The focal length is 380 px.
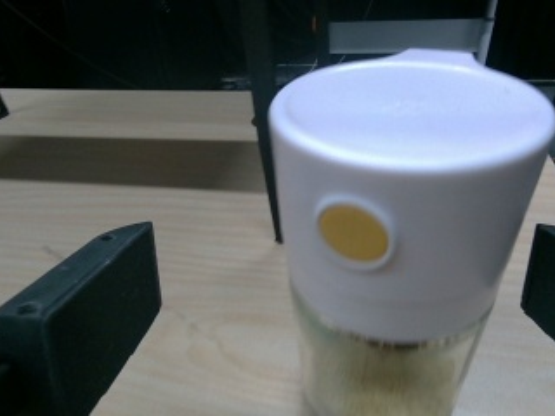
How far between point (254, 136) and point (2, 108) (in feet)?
1.090

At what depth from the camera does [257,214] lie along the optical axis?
0.265 meters

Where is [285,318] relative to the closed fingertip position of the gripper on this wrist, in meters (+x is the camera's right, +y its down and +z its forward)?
(-0.013, 0.050, 0.080)

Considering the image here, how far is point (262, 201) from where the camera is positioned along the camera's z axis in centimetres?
27.5

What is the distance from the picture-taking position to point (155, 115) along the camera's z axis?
430mm

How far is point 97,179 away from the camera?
32.6 cm

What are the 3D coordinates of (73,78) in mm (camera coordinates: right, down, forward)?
(-863, -550, 1661)

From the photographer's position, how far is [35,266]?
9.65 inches

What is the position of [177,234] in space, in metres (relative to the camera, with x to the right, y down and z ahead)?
(-0.065, 0.018, 0.255)

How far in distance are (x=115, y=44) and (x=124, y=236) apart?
1767 millimetres

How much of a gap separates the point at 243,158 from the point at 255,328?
0.176 m

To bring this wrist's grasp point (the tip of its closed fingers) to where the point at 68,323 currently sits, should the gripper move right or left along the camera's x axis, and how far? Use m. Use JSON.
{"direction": "left", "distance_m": 0.050}

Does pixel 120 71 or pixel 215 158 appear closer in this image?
pixel 215 158

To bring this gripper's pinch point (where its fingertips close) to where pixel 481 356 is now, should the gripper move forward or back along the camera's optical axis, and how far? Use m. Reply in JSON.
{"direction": "forward", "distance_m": 0.050}

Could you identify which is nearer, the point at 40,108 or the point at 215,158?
the point at 215,158

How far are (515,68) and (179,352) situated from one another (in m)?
2.246

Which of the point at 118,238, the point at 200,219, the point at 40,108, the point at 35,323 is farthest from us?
the point at 40,108

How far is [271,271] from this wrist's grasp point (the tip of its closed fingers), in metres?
0.113

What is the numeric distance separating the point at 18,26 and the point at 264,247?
5.712 ft

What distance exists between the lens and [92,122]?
0.431 m

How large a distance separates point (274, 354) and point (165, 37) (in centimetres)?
169.2

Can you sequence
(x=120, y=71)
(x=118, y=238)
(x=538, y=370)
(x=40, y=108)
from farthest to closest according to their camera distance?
(x=120, y=71)
(x=40, y=108)
(x=538, y=370)
(x=118, y=238)

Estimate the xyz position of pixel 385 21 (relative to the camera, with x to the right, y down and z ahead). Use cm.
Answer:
(49.3, -84.7, 167.3)

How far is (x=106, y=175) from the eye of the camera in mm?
330

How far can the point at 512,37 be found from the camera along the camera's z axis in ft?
5.772

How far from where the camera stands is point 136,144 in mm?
372

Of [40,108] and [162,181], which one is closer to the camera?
[162,181]
